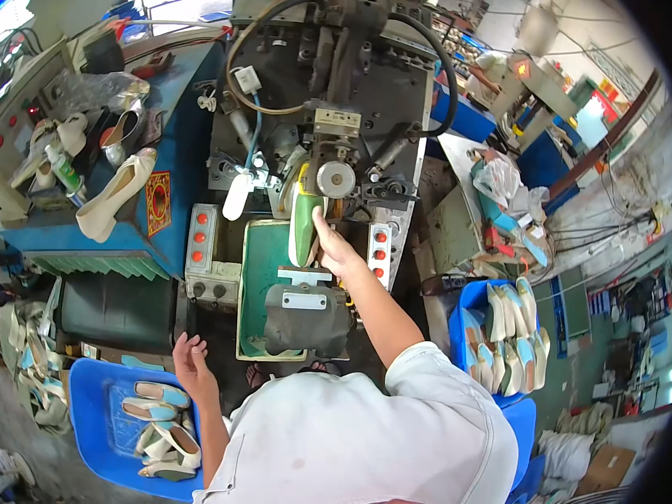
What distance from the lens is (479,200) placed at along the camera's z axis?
0.914 m

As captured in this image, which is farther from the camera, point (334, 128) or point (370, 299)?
point (370, 299)

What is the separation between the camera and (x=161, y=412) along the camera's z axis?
22.83 inches

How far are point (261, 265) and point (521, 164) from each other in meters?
2.021

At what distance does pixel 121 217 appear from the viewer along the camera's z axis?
391mm

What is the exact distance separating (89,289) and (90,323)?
0.468 ft

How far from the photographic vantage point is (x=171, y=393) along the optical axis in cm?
64.6

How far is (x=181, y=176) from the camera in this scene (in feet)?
2.199

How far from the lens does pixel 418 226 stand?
1229mm

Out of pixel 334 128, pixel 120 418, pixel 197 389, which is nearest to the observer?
pixel 334 128

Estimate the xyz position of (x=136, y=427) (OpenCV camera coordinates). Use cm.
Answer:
(-77.1, 71.3, 60.7)

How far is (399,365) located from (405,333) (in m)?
0.064

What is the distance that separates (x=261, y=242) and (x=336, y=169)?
1.602 feet

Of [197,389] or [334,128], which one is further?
[197,389]

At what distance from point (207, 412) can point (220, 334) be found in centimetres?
82.7

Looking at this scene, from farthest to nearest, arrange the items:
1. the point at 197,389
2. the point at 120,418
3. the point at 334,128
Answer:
the point at 120,418 > the point at 197,389 > the point at 334,128

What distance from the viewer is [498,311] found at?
2.807 ft

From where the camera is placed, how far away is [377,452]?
204mm

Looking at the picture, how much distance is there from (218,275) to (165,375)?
39.7 centimetres

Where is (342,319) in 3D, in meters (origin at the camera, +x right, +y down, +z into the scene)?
(0.014, 0.141, 0.528)

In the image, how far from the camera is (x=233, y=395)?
1.179 m

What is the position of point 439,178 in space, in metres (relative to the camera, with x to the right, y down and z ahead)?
(0.599, -0.416, 1.344)
